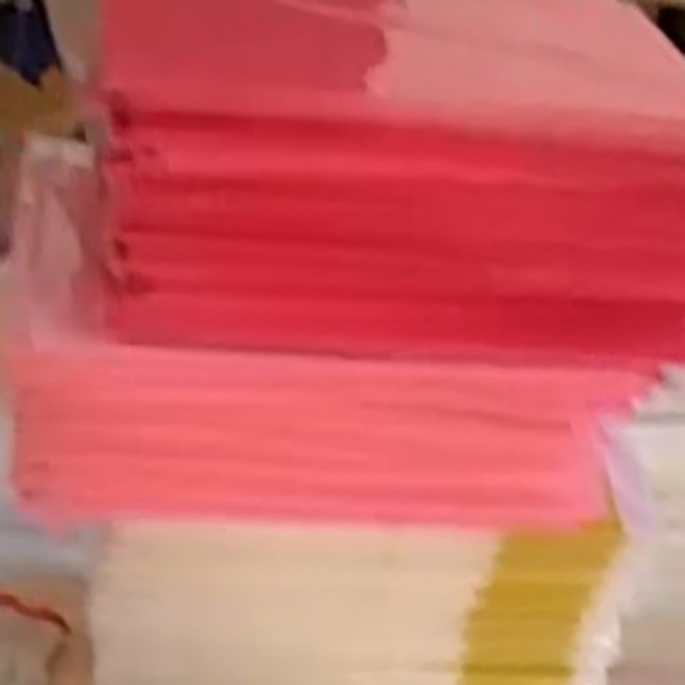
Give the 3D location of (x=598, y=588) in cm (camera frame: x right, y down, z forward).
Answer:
(14.2, 13.6, 80.4)

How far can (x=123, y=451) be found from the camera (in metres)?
0.77

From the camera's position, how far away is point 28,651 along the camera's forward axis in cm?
98.8

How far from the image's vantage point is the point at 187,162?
2.163 ft

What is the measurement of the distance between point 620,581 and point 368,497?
149 millimetres

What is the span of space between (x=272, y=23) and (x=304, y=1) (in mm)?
29

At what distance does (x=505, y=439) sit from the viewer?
2.522ft

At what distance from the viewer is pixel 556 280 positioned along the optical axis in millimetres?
698

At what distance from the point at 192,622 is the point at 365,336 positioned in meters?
0.22

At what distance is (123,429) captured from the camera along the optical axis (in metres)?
0.77

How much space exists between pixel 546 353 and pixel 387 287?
9.0cm

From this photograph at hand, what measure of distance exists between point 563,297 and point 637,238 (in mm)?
43

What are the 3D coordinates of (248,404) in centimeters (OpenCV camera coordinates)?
(-5.0, 3.3, 77.8)

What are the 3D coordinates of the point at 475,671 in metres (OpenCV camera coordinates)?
(0.077, 0.188, 0.830)

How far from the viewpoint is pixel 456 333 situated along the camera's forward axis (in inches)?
27.77

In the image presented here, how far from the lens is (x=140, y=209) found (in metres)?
0.67

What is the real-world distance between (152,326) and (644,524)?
301 mm

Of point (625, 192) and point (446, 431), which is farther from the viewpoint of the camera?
point (446, 431)

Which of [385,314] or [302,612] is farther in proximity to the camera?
[302,612]

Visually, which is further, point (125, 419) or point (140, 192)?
point (125, 419)

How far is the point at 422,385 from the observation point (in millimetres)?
754
